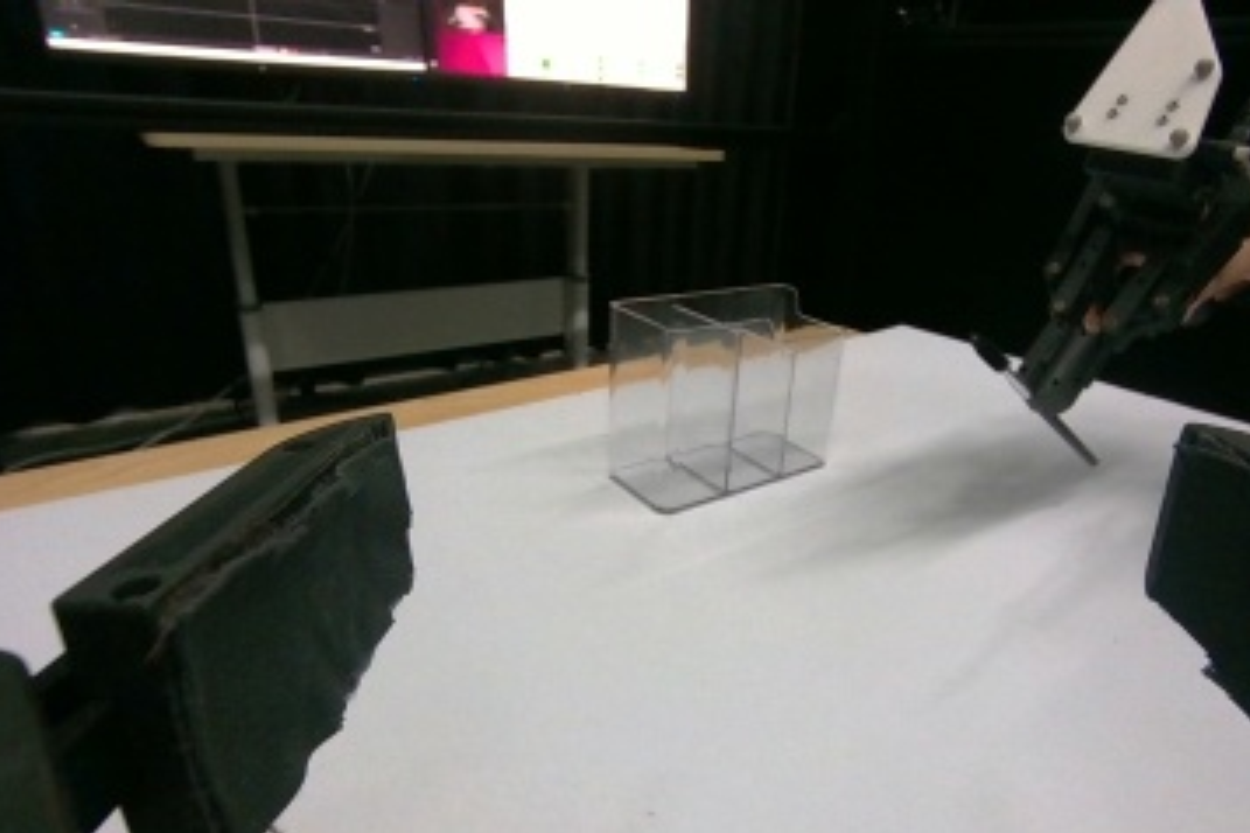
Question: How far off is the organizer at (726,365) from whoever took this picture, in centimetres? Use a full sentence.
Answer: From where the picture was taken, the organizer at (726,365) is about 39.0 cm away.

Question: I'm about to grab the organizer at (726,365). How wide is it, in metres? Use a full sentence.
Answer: Side to side, the width of the organizer at (726,365) is about 0.134 m.

